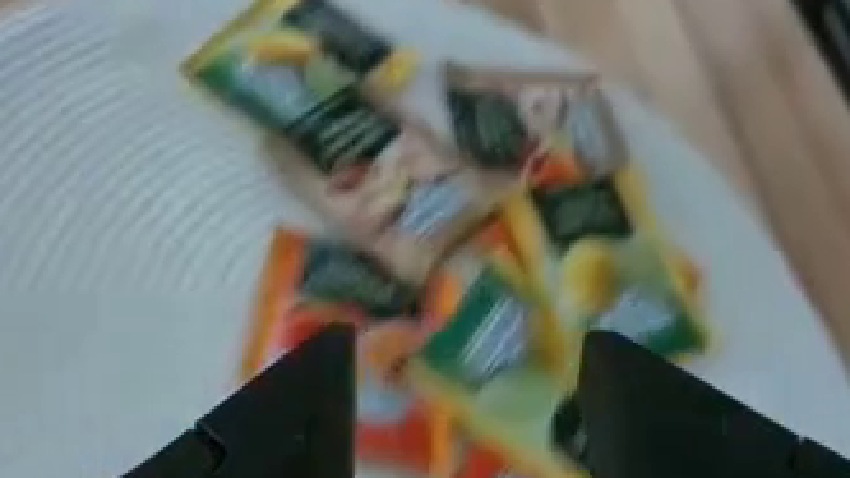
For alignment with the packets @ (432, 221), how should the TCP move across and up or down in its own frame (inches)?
0.1 in left, 1.7 in down.
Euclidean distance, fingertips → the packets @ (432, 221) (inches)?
7.4 in.
